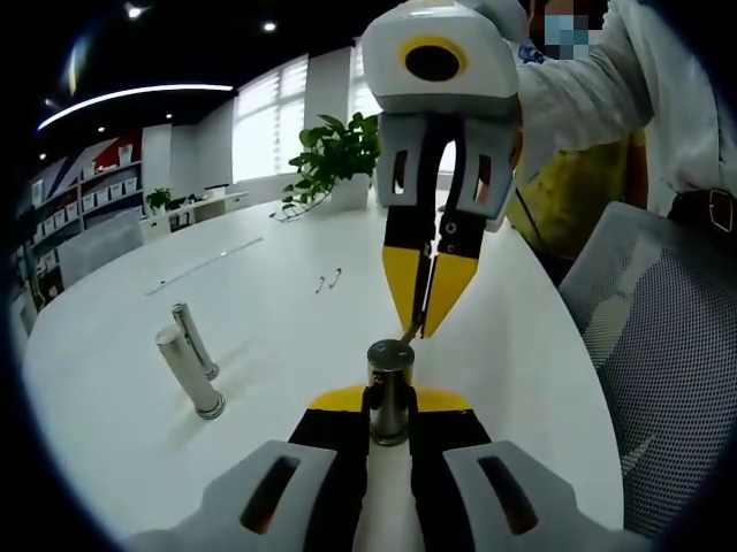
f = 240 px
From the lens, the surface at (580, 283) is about 0.8 feet away.
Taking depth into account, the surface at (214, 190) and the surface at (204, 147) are 5.7 feet apart.
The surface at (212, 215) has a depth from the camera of 8.6 feet.
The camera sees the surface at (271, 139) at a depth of 8.9 feet.
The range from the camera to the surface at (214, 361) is 0.5 feet.
